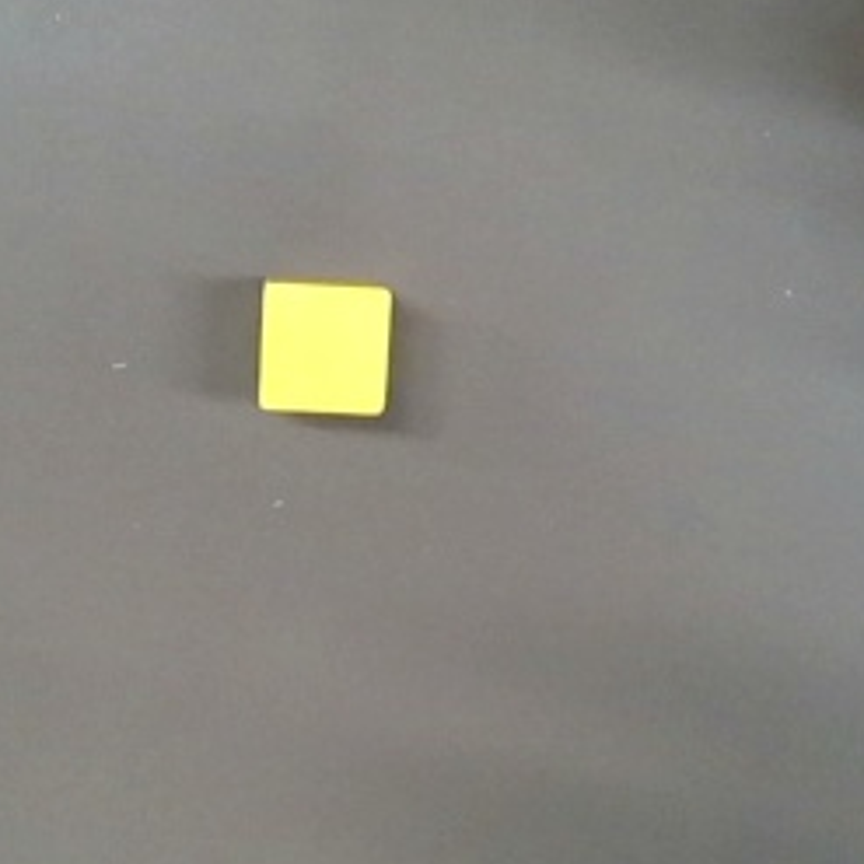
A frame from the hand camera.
The real-world width of the yellow block is close to 48 mm.
